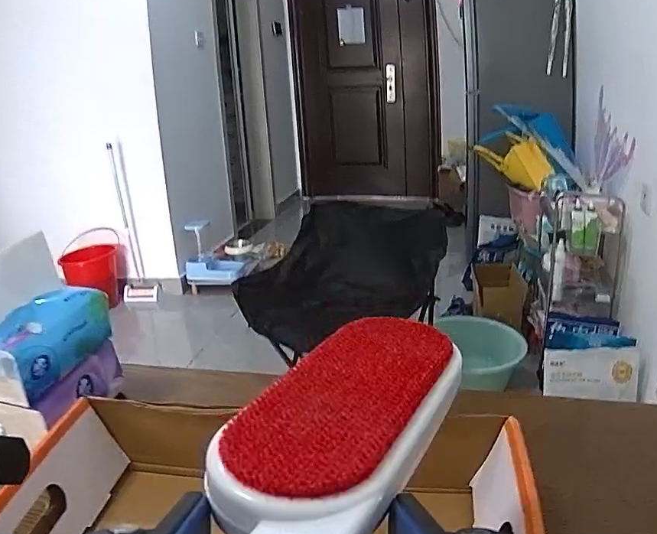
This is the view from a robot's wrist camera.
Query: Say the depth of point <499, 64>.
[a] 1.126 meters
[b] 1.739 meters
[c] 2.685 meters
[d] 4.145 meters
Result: [c] 2.685 meters
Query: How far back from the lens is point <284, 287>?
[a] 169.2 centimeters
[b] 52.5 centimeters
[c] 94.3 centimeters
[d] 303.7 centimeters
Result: [a] 169.2 centimeters
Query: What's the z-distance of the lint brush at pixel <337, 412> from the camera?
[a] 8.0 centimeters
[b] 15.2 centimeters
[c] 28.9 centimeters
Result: [b] 15.2 centimeters
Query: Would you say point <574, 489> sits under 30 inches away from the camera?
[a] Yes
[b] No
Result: [a] Yes
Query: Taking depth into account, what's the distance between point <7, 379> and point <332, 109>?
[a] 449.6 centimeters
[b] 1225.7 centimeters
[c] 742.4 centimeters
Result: [a] 449.6 centimeters
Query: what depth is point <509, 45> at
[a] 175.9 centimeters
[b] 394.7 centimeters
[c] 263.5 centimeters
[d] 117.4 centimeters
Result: [c] 263.5 centimeters
